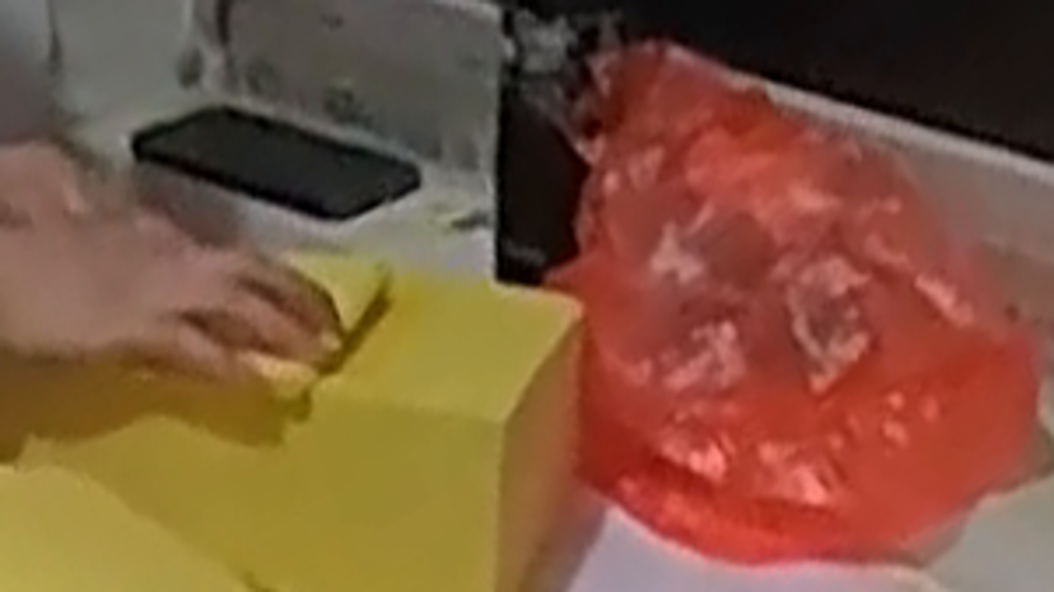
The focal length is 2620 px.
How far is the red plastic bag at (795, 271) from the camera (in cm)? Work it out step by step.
Edges: (711, 60), (711, 556)
True span ≈ 23.3 cm
Apparent span = 556 - 60 = 496 px
Distance = focal length * true span / apparent span = 2620 * 23.3 / 496 = 123.1 cm
